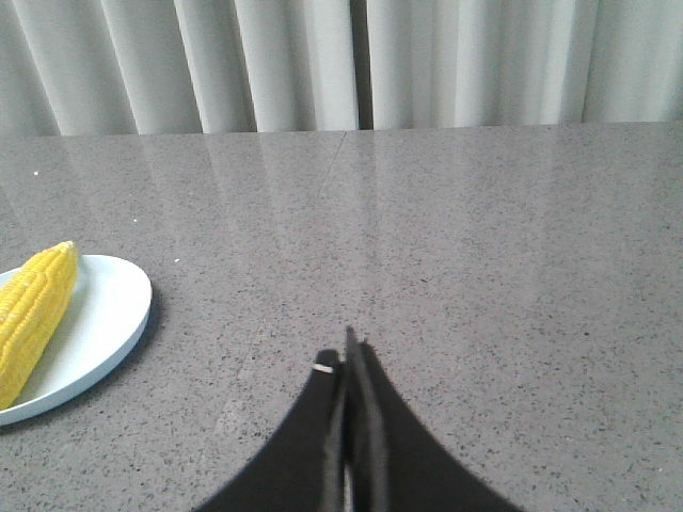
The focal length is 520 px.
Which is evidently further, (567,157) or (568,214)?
(567,157)

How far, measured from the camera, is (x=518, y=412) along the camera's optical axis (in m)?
0.317

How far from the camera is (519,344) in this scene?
0.365 m

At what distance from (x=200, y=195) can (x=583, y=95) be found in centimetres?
50.3

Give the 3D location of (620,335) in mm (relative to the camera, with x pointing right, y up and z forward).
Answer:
(194, -63, 363)

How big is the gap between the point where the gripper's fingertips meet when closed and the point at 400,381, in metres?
0.240

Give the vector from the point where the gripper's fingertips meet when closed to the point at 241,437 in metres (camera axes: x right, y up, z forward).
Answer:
(-0.061, -0.086, 0.203)

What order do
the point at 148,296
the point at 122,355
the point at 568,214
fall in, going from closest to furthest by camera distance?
1. the point at 122,355
2. the point at 148,296
3. the point at 568,214

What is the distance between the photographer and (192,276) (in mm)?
472

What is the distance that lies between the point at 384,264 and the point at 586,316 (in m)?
0.163

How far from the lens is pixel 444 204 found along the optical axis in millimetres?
543

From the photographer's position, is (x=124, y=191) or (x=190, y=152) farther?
(x=190, y=152)

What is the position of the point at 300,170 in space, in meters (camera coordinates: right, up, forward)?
(-0.047, 0.091, 0.650)

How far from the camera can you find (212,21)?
0.725 m

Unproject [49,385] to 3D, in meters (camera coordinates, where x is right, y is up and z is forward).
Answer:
(-0.198, -0.098, 0.365)

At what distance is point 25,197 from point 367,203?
0.427 metres

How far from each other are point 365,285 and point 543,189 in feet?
0.789

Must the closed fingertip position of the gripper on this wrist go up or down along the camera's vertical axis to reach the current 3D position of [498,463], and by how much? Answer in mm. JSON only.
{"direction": "down", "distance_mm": 89}

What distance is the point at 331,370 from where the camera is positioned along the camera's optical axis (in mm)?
100

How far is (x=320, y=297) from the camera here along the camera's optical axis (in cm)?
43.0

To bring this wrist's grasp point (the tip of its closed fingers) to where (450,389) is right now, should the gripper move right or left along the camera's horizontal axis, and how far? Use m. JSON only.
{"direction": "right", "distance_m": 0.069}

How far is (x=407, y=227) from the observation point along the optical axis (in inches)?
20.11

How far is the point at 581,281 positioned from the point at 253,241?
0.292m

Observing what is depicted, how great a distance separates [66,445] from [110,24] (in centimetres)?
60.4

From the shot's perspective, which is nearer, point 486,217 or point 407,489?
point 407,489

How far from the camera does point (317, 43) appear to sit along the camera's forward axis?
709mm

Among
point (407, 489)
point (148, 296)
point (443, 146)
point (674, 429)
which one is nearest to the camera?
point (407, 489)
